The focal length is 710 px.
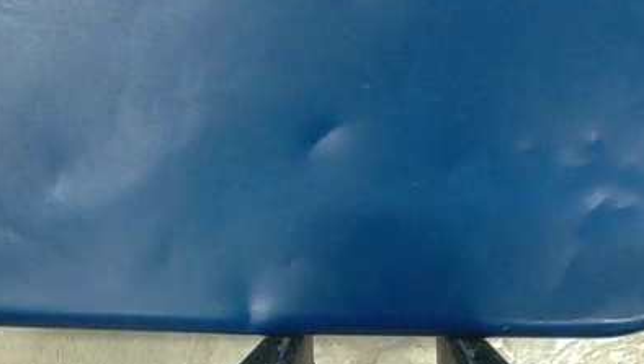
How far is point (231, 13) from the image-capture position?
0.367ft

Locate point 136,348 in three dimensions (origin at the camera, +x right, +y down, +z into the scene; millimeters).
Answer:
(-49, 44, 189)

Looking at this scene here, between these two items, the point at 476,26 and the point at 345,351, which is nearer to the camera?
the point at 476,26

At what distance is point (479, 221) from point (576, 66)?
0.093ft

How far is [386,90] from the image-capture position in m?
0.112

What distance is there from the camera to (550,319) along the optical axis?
0.116m

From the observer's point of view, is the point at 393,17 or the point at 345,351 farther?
the point at 345,351

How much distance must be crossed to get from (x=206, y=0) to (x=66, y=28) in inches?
0.86

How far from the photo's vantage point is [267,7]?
11.1cm

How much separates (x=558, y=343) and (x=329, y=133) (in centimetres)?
11.0

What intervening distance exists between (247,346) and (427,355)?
4.8 cm

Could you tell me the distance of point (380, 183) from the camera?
11.4cm

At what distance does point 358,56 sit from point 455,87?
1.6cm

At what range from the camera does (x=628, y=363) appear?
18.7 centimetres

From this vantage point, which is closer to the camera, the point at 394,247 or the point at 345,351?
the point at 394,247

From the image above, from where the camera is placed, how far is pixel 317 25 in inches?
4.38

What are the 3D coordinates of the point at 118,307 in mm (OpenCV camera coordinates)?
(-34, 21, 120)

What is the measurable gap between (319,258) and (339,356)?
0.079 m

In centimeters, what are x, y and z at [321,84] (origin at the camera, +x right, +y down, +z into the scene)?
(0.0, -1.5, 11.3)

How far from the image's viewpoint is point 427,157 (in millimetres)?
113

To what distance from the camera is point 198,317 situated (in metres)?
0.120
